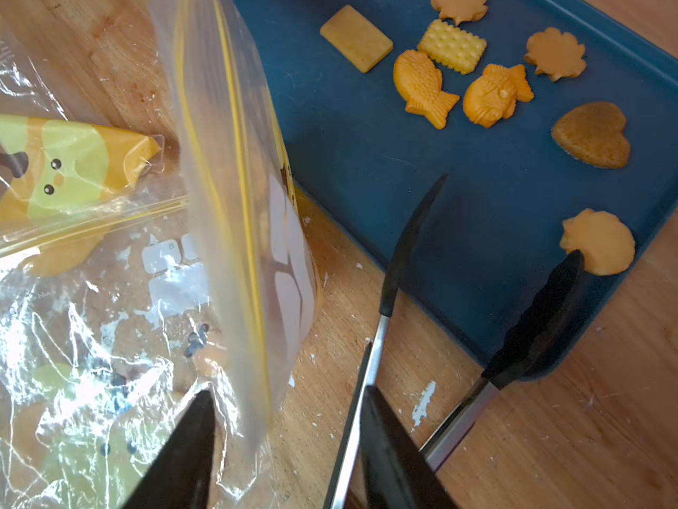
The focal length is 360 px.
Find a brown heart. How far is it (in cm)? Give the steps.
Location: (587, 130)
Edges: (591, 102), (591, 164)
Size in the image = 164 - 102 = 62 px
Physical size: about 4.6 cm
Depth = focal length * physical size / size in the image = 360 * 4.6 / 62 = 26.7 cm
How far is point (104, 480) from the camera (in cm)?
23.4
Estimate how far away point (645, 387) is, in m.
0.23
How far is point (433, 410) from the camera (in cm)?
23.4
